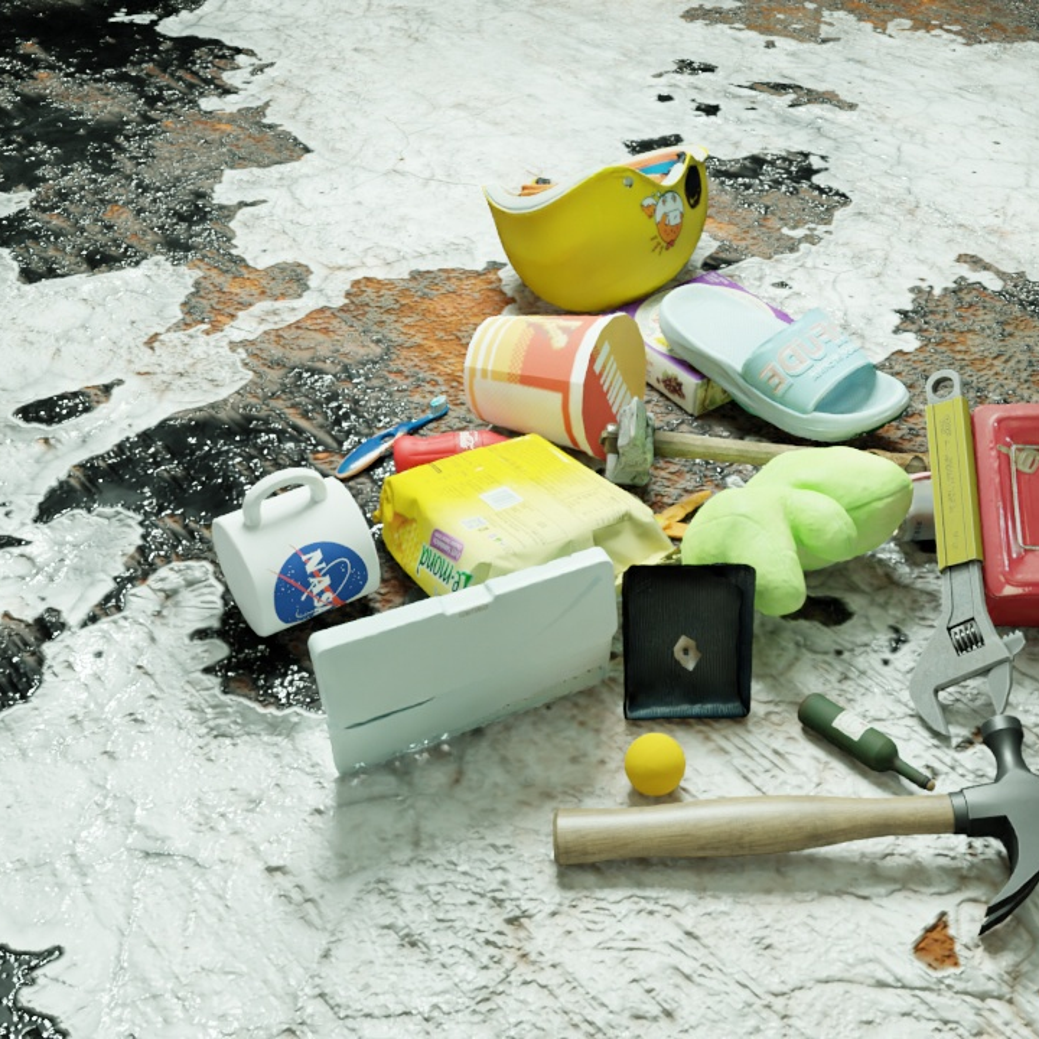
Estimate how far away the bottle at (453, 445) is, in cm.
111.6
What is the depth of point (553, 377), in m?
1.081
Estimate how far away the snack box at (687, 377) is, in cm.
125.8
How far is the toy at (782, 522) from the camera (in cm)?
98.9
